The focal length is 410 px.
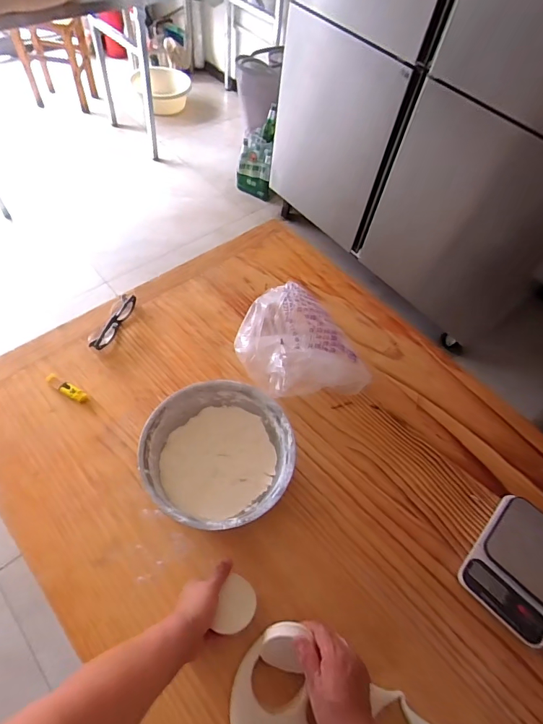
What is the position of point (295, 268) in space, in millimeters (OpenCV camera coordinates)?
(60, -231, 1003)

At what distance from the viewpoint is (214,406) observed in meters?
0.74

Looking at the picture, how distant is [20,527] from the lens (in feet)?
2.03

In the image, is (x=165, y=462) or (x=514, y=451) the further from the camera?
(x=514, y=451)

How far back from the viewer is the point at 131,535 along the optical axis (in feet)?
2.07

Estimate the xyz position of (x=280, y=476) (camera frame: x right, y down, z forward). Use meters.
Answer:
(0.014, 0.181, 0.641)

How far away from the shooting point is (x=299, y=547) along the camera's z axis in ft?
2.09

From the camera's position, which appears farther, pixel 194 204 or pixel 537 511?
pixel 194 204

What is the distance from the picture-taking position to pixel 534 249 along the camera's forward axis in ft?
4.89

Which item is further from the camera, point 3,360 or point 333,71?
point 333,71

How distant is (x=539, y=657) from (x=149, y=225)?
2284mm

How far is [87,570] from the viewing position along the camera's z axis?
60.0 cm

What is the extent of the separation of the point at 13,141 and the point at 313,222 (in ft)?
5.69

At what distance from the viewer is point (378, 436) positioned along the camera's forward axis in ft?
2.54

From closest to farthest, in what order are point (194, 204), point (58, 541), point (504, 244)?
1. point (58, 541)
2. point (504, 244)
3. point (194, 204)

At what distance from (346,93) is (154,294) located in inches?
43.17

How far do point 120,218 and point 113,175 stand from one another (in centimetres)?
32.6

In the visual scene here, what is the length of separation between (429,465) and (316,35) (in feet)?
4.98

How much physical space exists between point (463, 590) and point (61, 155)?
2.74 m

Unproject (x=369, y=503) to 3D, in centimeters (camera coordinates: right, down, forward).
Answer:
(16.8, 24.2, 69.6)

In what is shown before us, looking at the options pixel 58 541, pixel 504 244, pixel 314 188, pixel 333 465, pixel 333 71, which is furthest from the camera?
pixel 314 188

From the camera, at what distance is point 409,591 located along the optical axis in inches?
24.21

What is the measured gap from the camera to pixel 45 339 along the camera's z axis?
2.668 ft
